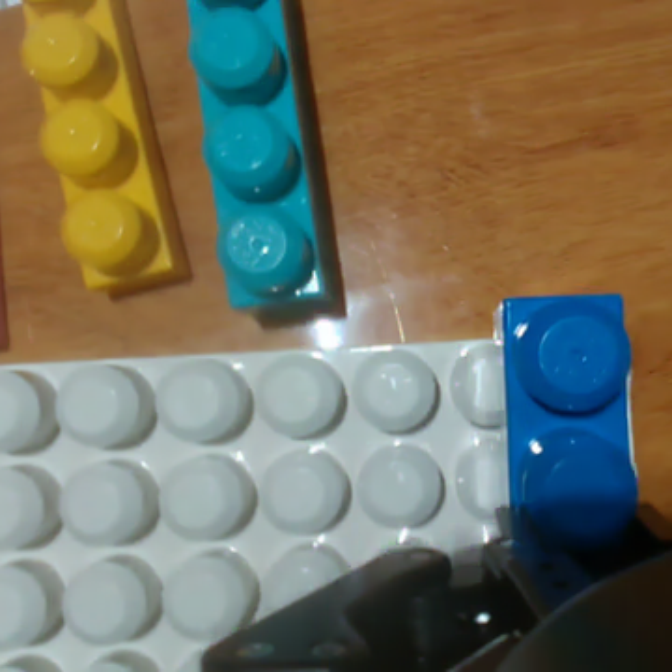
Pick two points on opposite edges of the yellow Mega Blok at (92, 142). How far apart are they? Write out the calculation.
Actual span ≈ 4.0 cm
Opposite edges: (45, 154), (152, 128)
Span in pixels = √((152 - 45)² + (154 - 128)²) = 110 px
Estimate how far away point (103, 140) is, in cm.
28.1
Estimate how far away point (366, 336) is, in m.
0.311
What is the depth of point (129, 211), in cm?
28.0
